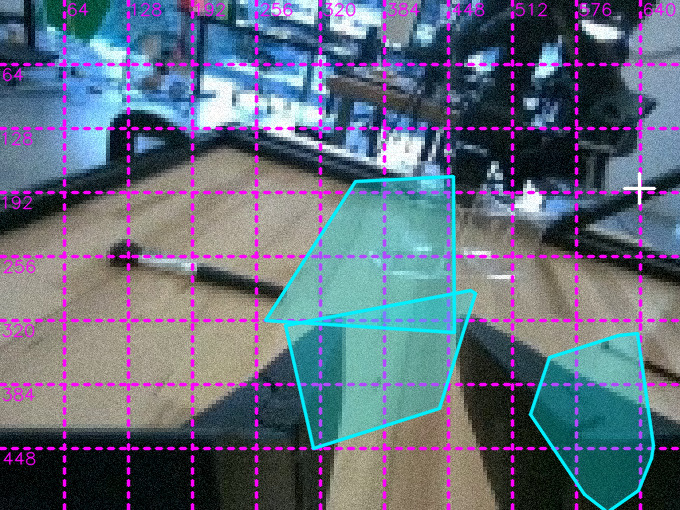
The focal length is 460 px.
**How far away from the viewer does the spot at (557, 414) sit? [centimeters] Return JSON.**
{"value_cm": 6.1}

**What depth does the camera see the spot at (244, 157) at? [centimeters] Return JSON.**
{"value_cm": 67.8}

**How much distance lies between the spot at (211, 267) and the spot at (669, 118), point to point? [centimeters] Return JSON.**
{"value_cm": 492.1}

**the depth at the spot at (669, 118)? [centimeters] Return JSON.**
{"value_cm": 400.4}

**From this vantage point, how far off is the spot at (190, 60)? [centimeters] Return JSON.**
{"value_cm": 399.4}

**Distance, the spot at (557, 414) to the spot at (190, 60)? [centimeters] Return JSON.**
{"value_cm": 447.4}

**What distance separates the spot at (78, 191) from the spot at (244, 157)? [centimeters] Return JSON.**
{"value_cm": 27.2}

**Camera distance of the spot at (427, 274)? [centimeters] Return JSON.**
{"value_cm": 47.9}

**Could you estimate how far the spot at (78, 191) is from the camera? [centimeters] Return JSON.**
{"value_cm": 44.2}

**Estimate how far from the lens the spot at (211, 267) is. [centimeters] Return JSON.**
{"value_cm": 39.8}

